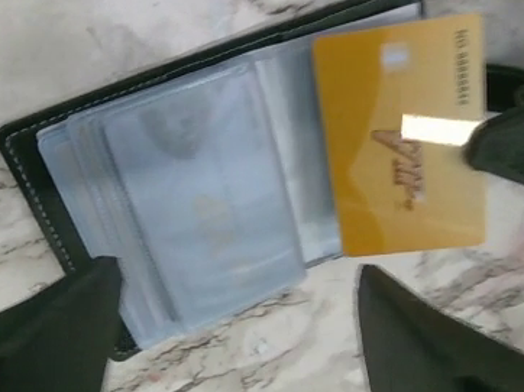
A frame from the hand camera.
how far left-right is the card holder at pixel (119, 120) relative to the hand
A. right 3.7 centimeters B. left 3.7 centimeters
B.
tool tip to the tan-gold credit card at pixel (400, 87), distance please
A. 9.0 centimeters B. 14.9 centimeters
A.
what is distance of the card holder at pixel (119, 120) to the camera
A. 12.6 centimeters B. 18.0 centimeters
B.
